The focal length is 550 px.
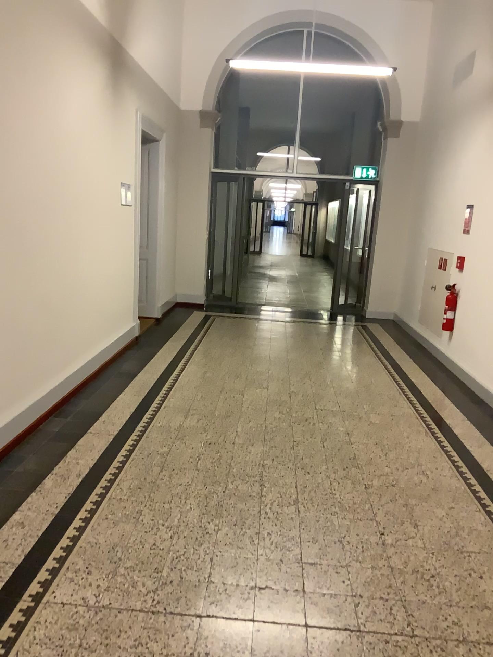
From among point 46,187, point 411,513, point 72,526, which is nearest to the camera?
point 72,526

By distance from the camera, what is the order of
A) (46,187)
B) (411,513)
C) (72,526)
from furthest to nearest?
(46,187) > (411,513) > (72,526)

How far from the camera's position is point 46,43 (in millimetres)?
3525

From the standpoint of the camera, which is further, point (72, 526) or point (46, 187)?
point (46, 187)

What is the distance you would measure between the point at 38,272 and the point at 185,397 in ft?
5.10

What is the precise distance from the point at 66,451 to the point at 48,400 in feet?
2.15

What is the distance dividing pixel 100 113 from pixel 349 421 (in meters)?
3.33

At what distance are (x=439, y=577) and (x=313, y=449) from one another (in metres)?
1.34

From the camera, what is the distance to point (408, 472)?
339cm

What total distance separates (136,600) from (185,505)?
0.74 meters

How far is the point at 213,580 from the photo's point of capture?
7.48 ft

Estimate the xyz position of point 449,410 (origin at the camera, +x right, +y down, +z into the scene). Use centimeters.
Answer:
(168, 74, 450)

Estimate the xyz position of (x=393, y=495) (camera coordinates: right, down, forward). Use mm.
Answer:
(833, 984, 3086)

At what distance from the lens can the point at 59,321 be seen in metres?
4.00

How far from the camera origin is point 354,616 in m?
2.12

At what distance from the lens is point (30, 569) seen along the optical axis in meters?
2.26

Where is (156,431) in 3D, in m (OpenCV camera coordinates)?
(-0.61, 0.76, 3.77)

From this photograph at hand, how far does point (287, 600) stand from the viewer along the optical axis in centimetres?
219

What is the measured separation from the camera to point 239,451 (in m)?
3.53

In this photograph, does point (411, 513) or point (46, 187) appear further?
point (46, 187)

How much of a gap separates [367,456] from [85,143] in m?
3.19

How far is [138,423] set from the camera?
3.87 metres
